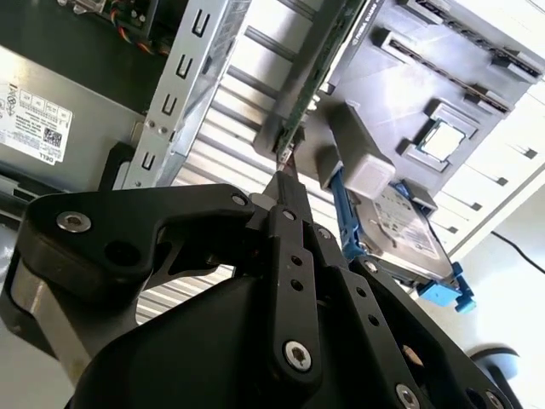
The camera sees the surface at (157, 168) at a depth of 19.9 centimeters.
Looking through the camera, the surface at (264, 82) is about 33.7 centimeters away.
The camera is separated from the surface at (484, 307) by 167.1 centimeters.
The Euclidean distance from the surface at (410, 151) to the surface at (264, 82) measures 16.7 centimeters.
Between the surface at (501, 353) and the surface at (410, 151), the one that lies farther from the camera is the surface at (501, 353).
The range from the camera to the surface at (22, 325) is 7.5 centimeters.
